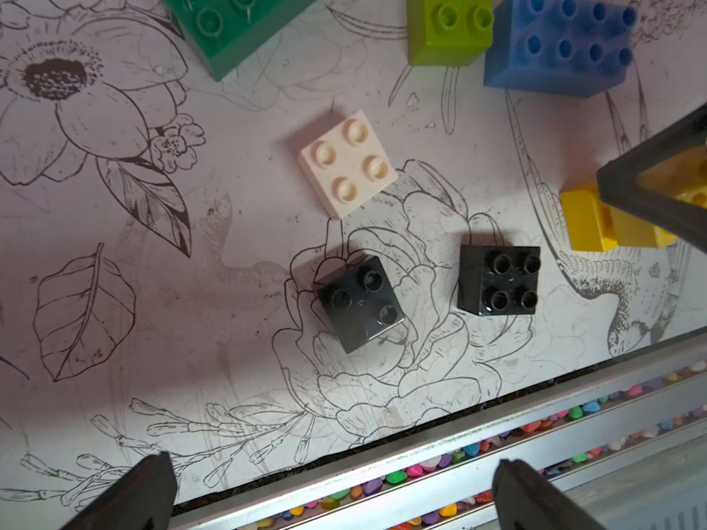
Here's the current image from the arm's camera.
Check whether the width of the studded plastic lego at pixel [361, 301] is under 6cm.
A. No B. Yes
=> B
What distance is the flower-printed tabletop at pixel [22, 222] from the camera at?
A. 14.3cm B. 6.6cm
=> A
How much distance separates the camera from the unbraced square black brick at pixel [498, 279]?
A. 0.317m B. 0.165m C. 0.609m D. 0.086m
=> B
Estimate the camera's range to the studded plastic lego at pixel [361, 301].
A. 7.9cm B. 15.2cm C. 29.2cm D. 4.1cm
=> B
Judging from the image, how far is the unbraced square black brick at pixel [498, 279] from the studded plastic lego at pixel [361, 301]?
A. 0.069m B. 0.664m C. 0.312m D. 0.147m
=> A
